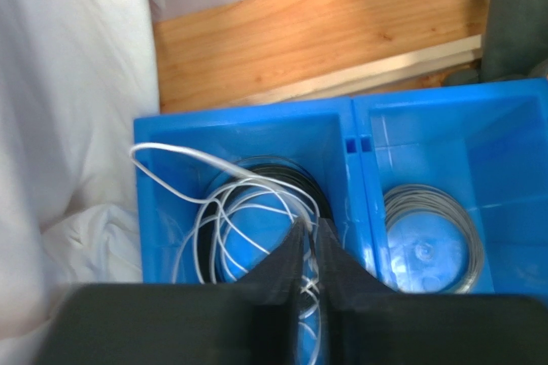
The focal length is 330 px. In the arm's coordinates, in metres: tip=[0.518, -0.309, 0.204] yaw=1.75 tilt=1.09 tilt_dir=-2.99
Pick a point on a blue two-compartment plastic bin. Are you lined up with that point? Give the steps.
Blue two-compartment plastic bin: pixel (467, 140)
Where the gripper would land if it went straight down: (303, 243)
Offset right in the image ≈ 0.168 m
Offset up in the image ≈ 0.106 m
Image right, in the arm's axes = (cos(yaw), sin(yaw)) = (cos(1.75), sin(1.75)) = (-0.178, 0.984)
Image up, in the arm's axes = (-sin(yaw), cos(yaw)) = (-0.984, -0.178)
Move = offset right × image right + offset up × image up = 0.168 × (-0.178, 0.984) + 0.106 × (-0.984, -0.178) = (-0.134, 0.146) m
Target = tip + move = (0.518, -0.309) + (-0.134, 0.146) = (0.384, -0.163) m
Distance to move = √((-0.134)² + 0.146²) = 0.198 m
Lined up (within 0.02 m)? 0.198 ≥ 0.02, so no
